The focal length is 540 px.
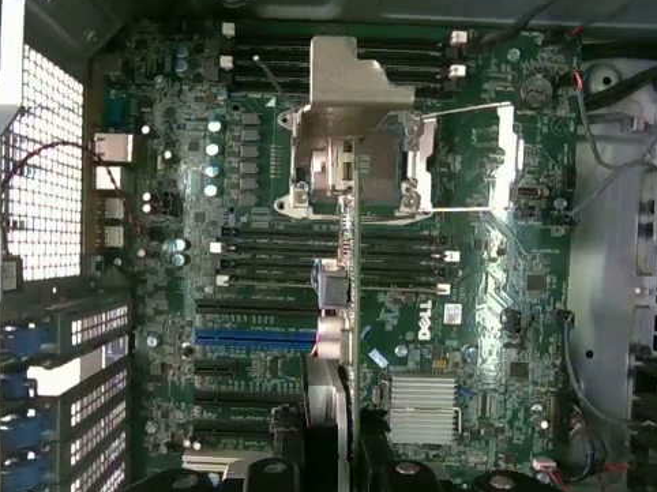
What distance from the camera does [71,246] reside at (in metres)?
0.296

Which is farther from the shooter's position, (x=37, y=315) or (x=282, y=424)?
(x=37, y=315)

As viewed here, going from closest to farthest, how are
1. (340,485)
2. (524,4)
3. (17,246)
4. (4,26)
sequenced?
(340,485) → (4,26) → (17,246) → (524,4)

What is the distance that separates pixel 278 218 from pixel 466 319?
0.459ft

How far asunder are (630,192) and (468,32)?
156 mm

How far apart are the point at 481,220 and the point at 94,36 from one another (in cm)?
25.4

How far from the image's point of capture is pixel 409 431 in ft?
1.145

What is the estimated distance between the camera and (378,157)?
35.2cm

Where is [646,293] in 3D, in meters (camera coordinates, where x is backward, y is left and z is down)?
(-0.373, -0.216, 0.033)

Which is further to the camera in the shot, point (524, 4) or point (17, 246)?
point (524, 4)

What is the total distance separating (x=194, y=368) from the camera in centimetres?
34.9

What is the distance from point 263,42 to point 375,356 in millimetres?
216

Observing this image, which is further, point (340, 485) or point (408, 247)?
point (408, 247)

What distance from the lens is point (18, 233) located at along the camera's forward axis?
237 mm

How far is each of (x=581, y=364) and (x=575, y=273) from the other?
6.3 cm

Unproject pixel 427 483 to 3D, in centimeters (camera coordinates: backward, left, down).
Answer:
(-10.3, -1.9, 4.6)

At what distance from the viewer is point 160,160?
13.72 inches

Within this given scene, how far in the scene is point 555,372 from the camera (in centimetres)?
35.7

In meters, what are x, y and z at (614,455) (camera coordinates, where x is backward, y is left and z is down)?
(-0.361, -0.191, 0.141)

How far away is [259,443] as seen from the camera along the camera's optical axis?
0.349 metres

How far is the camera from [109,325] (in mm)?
307

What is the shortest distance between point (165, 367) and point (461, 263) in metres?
0.207

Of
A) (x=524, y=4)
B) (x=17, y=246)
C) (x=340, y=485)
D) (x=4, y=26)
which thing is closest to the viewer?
(x=340, y=485)
